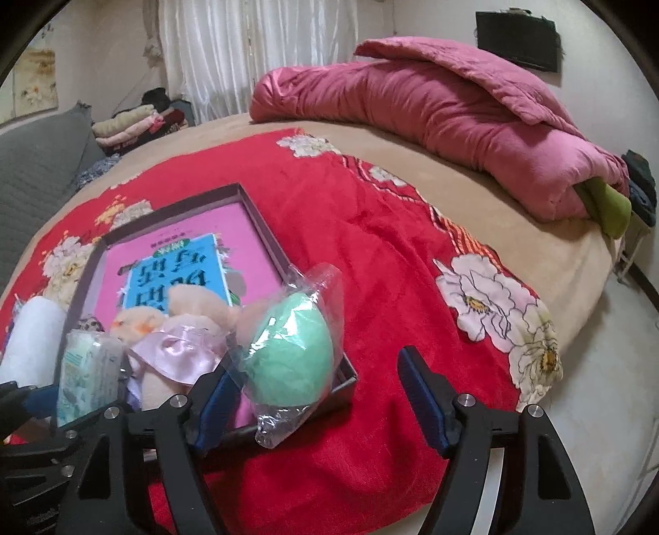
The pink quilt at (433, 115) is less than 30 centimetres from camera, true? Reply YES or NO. NO
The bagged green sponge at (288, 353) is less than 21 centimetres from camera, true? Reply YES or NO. YES
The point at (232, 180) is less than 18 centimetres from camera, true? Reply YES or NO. NO
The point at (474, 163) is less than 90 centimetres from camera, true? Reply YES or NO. YES
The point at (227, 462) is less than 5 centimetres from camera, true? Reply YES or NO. NO
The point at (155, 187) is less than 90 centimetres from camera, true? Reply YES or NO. YES
